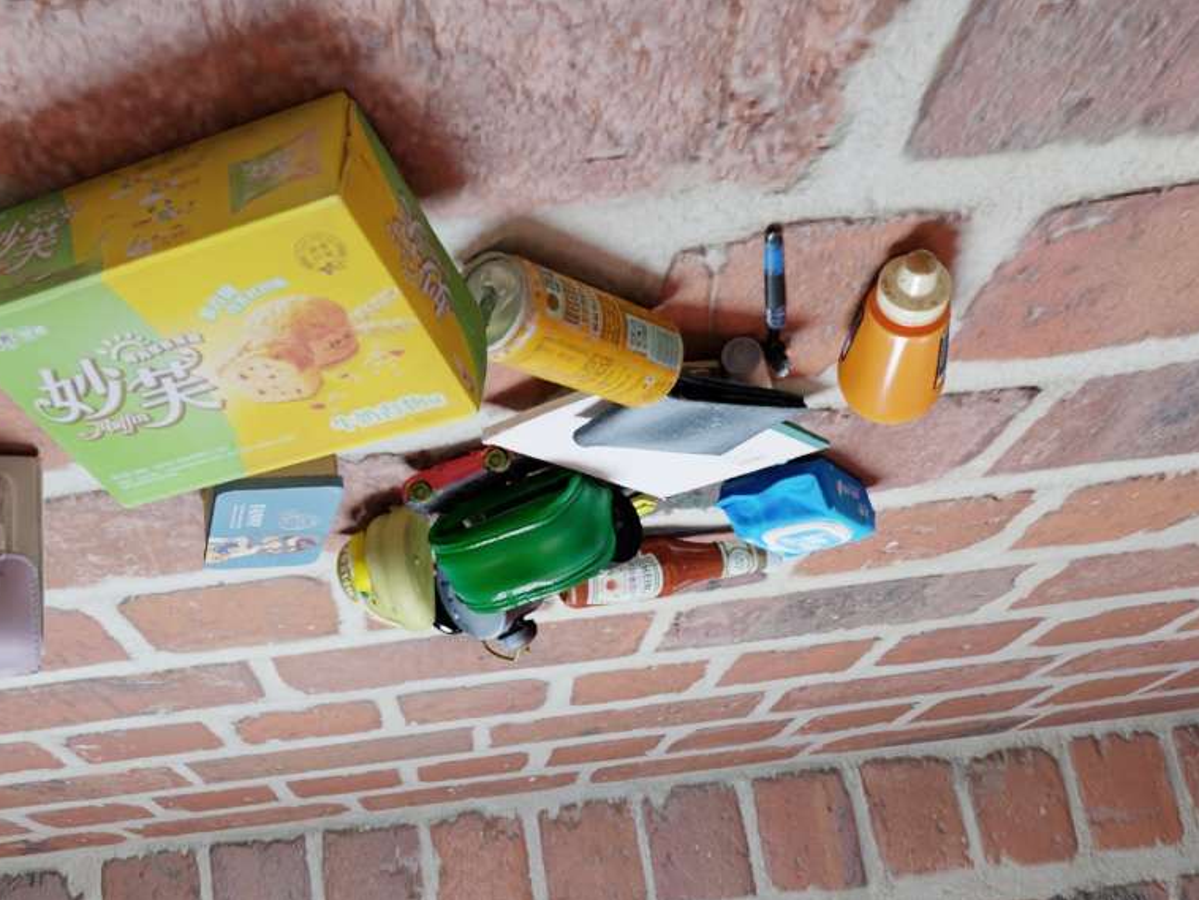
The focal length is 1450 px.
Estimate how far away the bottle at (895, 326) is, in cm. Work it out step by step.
Edges: (933, 253), (868, 421)
Physical size parallel to the image plane: about 10.9 cm
Apparent size = sqrt((933 - 868)^2 + (421 - 253)^2) = 180 px
Depth = focal length * physical size / apparent size = 1450 * 10.9 / 180 = 87.8 cm
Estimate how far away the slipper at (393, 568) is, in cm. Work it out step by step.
Edges: (404, 505), (404, 630)
Physical size parallel to the image plane: about 10.2 cm
Apparent size = 630 - 505 = 125 px
Depth = focal length * physical size / apparent size = 1450 * 10.2 / 125 = 118.3 cm
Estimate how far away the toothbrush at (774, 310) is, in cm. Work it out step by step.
Edges: (771, 225), (778, 377)
Physical size parallel to the image plane: about 9.2 cm
Apparent size = sqrt((778 - 771)^2 + (377 - 225)^2) = 152 px
Depth = focal length * physical size / apparent size = 1450 * 9.2 / 152 = 87.8 cm
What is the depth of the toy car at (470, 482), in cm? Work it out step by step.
Edges: (403, 502), (523, 455)
Physical size parallel to the image plane: about 9.4 cm
Apparent size = sqrt((523 - 403)^2 + (502 - 455)^2) = 129 px
Depth = focal length * physical size / apparent size = 1450 * 9.4 / 129 = 105.7 cm
